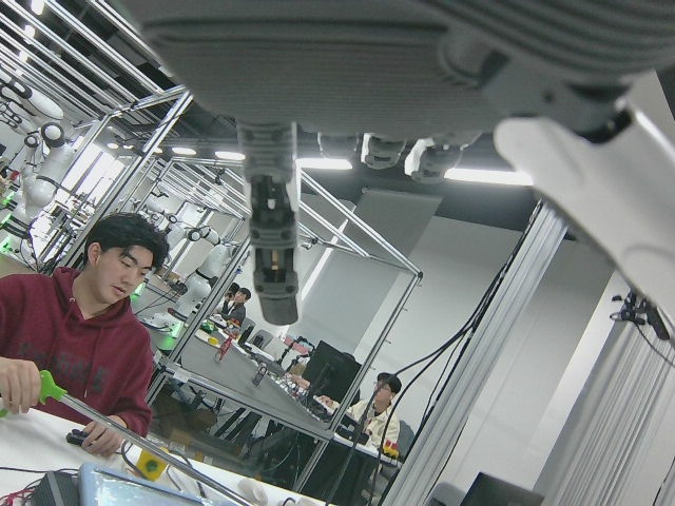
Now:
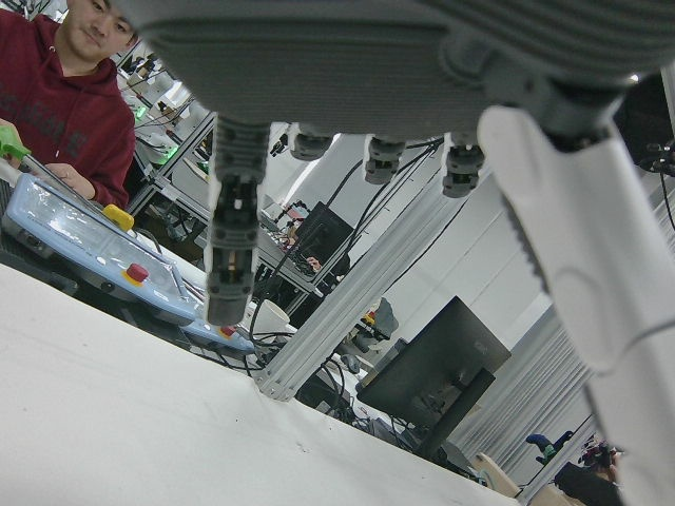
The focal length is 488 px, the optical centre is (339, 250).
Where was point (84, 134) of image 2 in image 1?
[107, 367]
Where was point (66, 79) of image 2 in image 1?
[87, 322]
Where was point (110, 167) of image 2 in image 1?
[132, 389]
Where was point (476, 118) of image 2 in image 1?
on the gripper
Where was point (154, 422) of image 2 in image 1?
out of view
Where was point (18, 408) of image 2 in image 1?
out of view
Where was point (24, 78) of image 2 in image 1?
[51, 333]
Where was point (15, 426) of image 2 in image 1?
out of view
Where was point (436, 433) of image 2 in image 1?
out of view
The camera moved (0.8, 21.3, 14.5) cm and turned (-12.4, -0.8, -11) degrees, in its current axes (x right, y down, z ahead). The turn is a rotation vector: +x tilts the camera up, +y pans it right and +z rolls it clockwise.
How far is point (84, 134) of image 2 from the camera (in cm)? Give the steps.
Same point in image 1: (107, 367)
Lens distortion: small
With the camera's turn undone = (107, 367) rotated by (12.4, 0.8, 11) degrees = (112, 215)
Parallax in y = 215 - 134 = 81 px
Pixels from centre = 215 - 250 = -35 px
Depth = (focal length * move down - pixels from centre * move ahead) / parallax = (488 * 21.3 - (-35) * 14.5) / 81 = (10394.4 - (-507.5)) / 81 = 10901.9 / 81 = 134.6 cm
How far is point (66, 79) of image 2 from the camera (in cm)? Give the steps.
Same point in image 1: (87, 322)
Lens distortion: small
With the camera's turn undone = (87, 322) rotated by (12.4, 0.8, 11) degrees = (96, 168)
Parallax in y = 168 - 79 = 89 px
Pixels from centre = 168 - 250 = -82 px
Depth = (focal length * move down - pixels from centre * move ahead) / parallax = (488 * 21.3 - (-82) * 14.5) / 89 = (10394.4 - (-1189)) / 89 = 11583.4 / 89 = 130.2 cm
